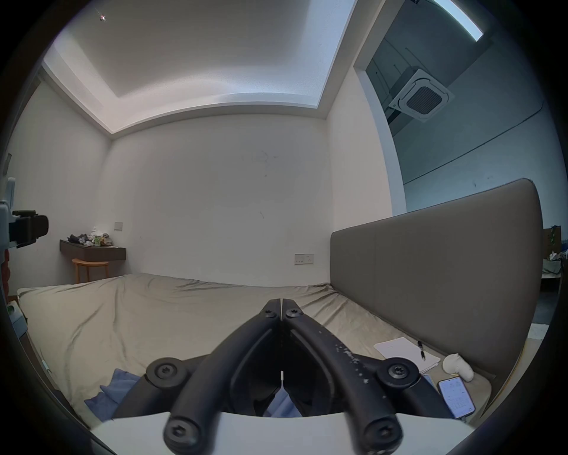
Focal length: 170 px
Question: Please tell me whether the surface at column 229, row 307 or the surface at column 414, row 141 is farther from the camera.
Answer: The surface at column 414, row 141

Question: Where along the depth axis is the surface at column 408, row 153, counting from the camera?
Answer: 4.62 metres

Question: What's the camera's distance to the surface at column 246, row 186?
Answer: 1.54 metres

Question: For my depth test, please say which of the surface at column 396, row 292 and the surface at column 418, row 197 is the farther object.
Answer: The surface at column 418, row 197

